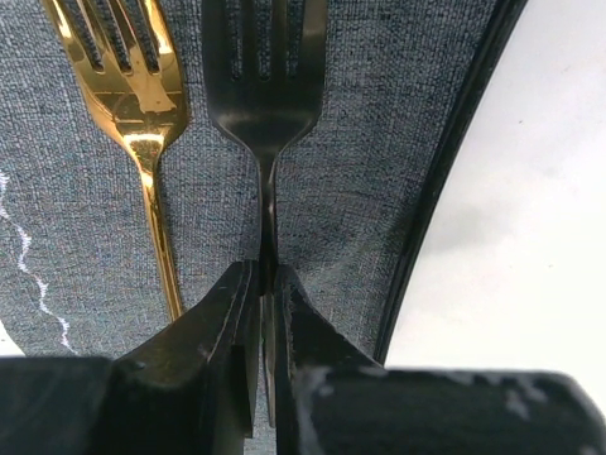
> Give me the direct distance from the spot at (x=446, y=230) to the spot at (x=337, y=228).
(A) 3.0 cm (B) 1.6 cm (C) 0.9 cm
(A) 3.0 cm
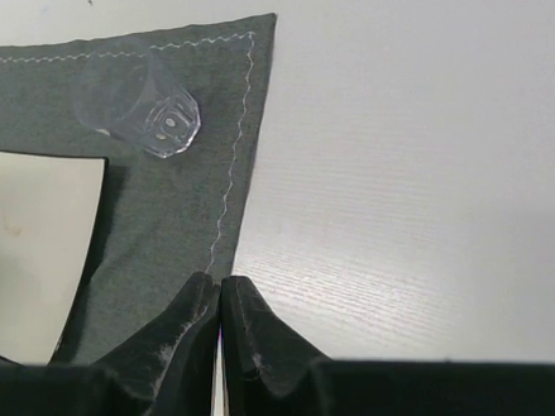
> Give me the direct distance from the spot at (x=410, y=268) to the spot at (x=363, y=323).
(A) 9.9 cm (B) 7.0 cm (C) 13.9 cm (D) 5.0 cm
(D) 5.0 cm
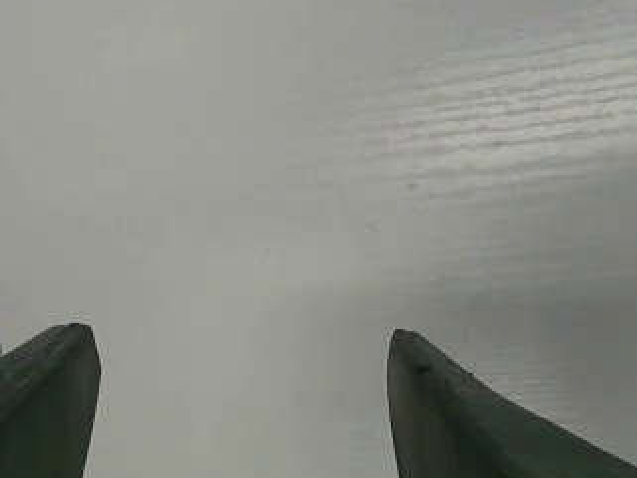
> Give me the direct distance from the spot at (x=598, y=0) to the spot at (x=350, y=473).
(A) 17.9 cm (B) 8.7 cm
(A) 17.9 cm
